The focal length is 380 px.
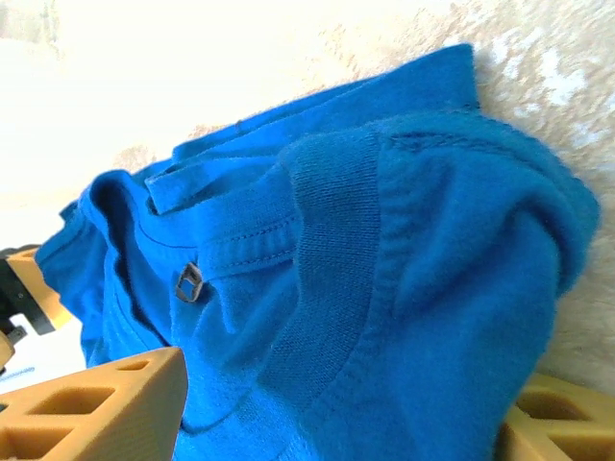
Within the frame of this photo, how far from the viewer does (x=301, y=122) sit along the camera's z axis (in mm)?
100

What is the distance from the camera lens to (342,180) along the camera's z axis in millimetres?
71

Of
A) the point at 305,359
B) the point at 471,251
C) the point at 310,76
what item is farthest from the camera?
the point at 310,76

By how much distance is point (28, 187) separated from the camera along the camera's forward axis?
1.294 feet

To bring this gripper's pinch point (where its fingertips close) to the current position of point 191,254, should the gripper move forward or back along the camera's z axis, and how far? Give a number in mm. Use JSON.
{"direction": "forward", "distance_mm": 42}

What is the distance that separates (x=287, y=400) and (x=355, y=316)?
0.03 m

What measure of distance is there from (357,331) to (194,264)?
0.264ft

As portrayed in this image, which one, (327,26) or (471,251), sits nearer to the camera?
(471,251)

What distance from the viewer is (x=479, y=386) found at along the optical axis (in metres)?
0.06

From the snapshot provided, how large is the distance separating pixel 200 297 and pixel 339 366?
0.08 meters

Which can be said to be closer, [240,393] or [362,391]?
[362,391]

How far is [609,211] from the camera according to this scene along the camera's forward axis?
64 mm

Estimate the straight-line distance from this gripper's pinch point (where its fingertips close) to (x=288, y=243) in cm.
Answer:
3.0

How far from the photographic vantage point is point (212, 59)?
0.440ft

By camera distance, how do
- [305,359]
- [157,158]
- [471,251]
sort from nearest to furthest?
[471,251] < [305,359] < [157,158]

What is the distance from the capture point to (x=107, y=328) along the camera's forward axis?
208 mm

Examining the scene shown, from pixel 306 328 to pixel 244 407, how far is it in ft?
0.10

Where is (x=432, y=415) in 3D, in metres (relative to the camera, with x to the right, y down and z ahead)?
(0.021, 0.031, 0.063)

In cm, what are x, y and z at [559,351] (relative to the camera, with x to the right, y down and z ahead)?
(5.0, 2.4, 7.4)

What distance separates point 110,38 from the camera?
0.19 m

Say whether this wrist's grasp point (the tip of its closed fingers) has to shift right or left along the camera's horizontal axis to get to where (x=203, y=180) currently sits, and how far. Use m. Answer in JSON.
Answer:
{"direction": "left", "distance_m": 0.034}

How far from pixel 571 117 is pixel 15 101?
0.45 meters

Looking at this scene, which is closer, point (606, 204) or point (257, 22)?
point (606, 204)

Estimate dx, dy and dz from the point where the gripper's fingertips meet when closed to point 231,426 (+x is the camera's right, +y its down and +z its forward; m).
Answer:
(-0.020, 0.018, 0.005)

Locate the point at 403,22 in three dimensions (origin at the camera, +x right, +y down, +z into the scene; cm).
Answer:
(2.2, -4.6, 8.4)

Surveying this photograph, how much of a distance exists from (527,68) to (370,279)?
0.05m

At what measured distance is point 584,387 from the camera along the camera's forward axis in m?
0.07
